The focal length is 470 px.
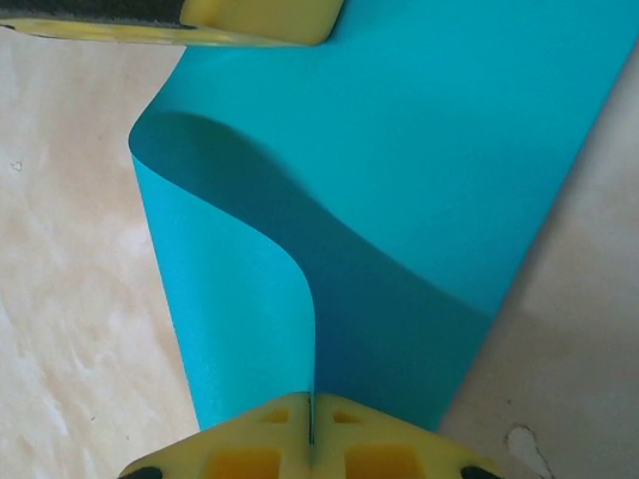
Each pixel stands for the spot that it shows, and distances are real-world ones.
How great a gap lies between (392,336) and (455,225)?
24mm

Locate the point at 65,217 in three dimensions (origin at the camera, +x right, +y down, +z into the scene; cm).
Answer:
(-8.4, -0.7, 15.1)

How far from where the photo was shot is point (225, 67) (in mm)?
108

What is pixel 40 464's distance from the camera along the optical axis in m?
0.157

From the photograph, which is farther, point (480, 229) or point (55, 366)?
point (55, 366)

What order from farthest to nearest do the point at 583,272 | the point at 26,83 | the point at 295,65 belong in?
the point at 26,83
the point at 295,65
the point at 583,272

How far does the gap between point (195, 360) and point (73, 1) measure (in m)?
0.076

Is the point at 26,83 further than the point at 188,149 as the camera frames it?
Yes

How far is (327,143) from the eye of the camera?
96mm

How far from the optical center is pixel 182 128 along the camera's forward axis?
0.112 meters

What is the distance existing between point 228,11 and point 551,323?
7.5 centimetres

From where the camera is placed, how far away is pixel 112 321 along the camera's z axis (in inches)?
5.46

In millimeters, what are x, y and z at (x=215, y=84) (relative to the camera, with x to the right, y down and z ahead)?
(-24, -36, 109)

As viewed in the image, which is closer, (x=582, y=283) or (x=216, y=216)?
(x=582, y=283)

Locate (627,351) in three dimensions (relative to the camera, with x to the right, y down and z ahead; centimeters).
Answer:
(5.0, 1.8, 7.6)

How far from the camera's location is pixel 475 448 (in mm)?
88

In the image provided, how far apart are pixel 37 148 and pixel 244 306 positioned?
0.111 metres

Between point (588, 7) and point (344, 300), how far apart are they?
64mm

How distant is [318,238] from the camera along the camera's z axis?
96 mm

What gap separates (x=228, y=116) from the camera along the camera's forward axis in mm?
107

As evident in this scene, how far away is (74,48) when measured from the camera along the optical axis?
150mm

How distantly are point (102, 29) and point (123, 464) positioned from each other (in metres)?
0.119

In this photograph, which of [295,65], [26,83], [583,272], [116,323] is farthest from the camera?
[26,83]
